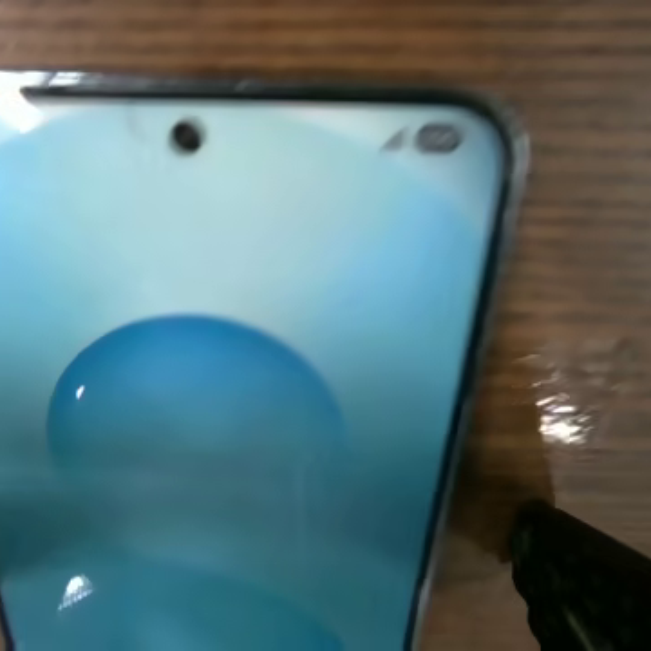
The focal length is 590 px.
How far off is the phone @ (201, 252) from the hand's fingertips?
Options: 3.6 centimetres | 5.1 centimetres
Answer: 5.1 centimetres
